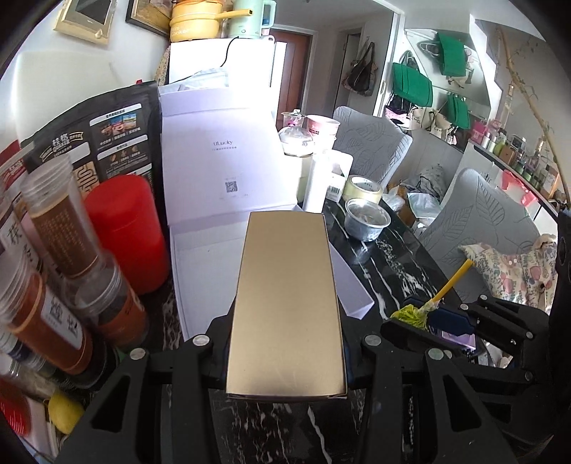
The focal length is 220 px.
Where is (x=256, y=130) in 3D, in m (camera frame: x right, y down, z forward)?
(-0.053, -0.213, 0.381)

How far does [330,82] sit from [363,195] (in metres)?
2.920

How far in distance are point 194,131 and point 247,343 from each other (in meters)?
0.385

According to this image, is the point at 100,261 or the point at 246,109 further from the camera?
the point at 246,109

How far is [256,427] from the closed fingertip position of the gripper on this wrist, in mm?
174

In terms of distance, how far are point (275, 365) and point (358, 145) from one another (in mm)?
832

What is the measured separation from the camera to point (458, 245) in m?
0.475

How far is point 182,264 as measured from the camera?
0.320m

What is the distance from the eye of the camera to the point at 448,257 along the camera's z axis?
0.497 m

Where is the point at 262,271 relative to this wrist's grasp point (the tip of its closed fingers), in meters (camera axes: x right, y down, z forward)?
(-0.010, -0.021, -0.031)

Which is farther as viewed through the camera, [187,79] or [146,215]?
[187,79]

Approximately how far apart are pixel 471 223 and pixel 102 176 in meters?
0.819

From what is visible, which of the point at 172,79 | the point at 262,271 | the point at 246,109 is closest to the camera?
the point at 262,271

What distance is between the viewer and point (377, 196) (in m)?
0.500

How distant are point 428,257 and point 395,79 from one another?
5.612 feet

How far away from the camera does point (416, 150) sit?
188.3 centimetres

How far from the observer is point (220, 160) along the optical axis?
34.6 cm

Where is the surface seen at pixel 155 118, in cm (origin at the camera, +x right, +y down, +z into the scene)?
(-20.0, -19.1, 25.7)

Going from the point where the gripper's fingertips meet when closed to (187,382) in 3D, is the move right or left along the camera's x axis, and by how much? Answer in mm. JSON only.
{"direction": "left", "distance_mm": 31}

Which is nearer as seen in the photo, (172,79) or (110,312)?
(110,312)

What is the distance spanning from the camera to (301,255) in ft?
0.351

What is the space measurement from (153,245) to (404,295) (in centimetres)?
39.7

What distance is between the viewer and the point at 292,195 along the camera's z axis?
1.260 ft

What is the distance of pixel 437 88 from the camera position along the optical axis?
1.422 metres

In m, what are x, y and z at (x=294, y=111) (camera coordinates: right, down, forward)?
(0.039, -0.498, 0.733)

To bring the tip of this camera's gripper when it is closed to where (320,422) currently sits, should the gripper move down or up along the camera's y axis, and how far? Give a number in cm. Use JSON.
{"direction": "down", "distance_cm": 16.9}

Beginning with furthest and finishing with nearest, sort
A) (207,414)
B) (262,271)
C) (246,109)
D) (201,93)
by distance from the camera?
(246,109), (201,93), (262,271), (207,414)
